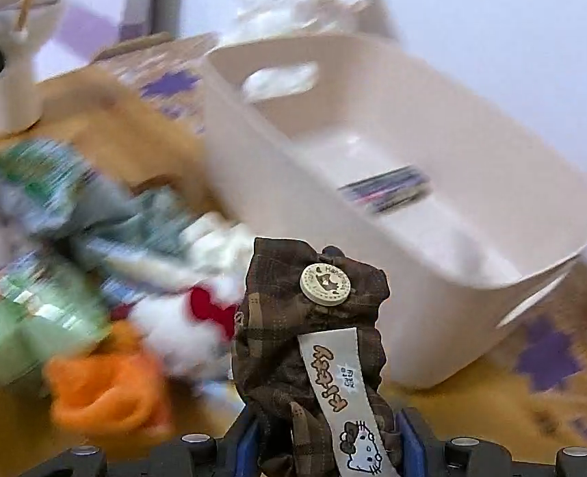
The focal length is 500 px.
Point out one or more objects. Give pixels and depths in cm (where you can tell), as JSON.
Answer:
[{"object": "orange toy", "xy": [104, 390], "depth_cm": 22.6}, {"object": "bin", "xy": [432, 259]}, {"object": "brown plaid pouch", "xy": [316, 313], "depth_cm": 12.4}]

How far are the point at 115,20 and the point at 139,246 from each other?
538 mm

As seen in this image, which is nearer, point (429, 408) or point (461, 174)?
point (429, 408)

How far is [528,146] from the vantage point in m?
0.365

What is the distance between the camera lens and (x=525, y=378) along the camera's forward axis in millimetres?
330

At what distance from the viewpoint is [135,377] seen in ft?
0.772

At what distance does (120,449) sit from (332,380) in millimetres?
155

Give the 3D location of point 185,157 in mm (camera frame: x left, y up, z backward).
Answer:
(100, 77, -466)

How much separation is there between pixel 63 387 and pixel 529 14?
45.6 cm

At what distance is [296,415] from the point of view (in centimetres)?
11.1

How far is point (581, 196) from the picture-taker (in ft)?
1.089

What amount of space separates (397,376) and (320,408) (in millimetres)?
197

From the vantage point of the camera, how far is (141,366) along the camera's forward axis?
25.0 centimetres

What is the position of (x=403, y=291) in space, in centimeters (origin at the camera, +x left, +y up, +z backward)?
(-5.4, -2.6, -25.0)

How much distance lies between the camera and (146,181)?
399 mm

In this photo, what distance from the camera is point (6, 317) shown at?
0.757 feet

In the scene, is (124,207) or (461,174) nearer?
(124,207)
